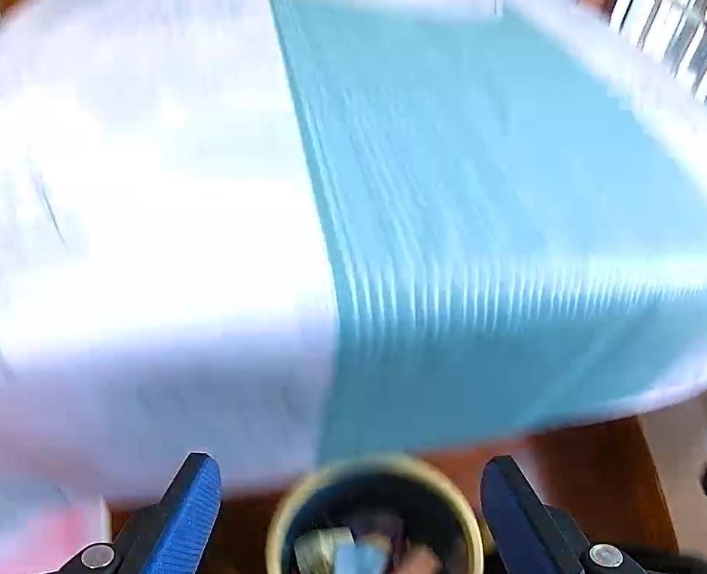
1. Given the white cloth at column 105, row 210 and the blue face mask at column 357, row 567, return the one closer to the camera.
the white cloth
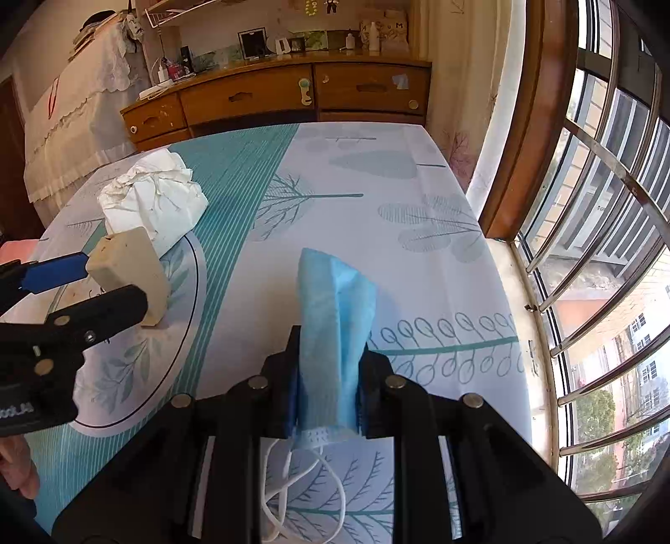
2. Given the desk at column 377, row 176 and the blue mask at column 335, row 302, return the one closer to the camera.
the blue mask
